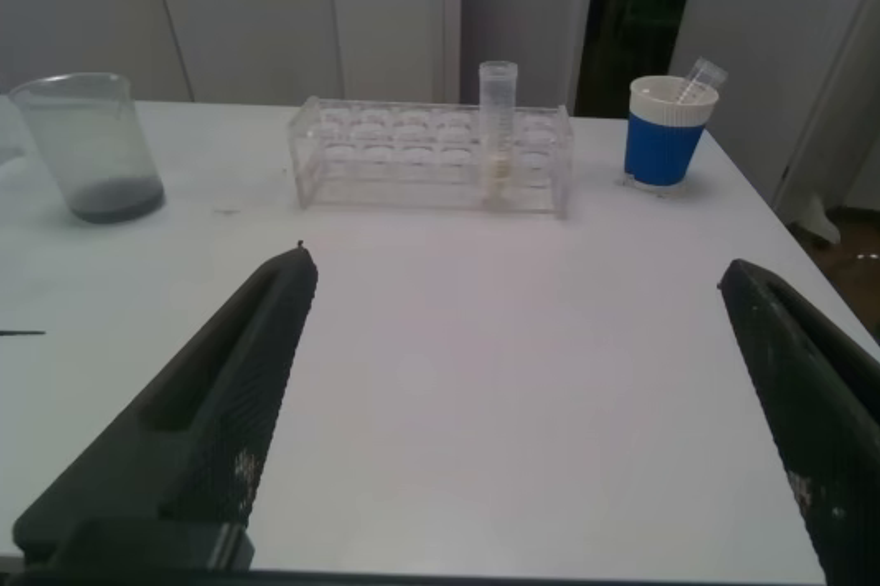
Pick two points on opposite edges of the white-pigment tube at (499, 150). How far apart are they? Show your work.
Physical size ≈ 12.3 cm
Edge pixels: (498, 61), (500, 209)
Apparent size = √((500 - 498)² + (209 - 61)²) = 148 px
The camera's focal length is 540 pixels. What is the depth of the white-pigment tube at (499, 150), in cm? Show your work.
Distance = focal length × physical size / apparent size = 540 × 12.3 / 148 = 44.9 cm
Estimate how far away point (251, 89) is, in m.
1.379
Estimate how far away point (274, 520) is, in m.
0.258
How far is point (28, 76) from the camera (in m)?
1.256
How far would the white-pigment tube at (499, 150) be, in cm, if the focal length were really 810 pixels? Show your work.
Distance = focal length × physical size / apparent size = 810 × 12.3 / 148 = 67.3 cm
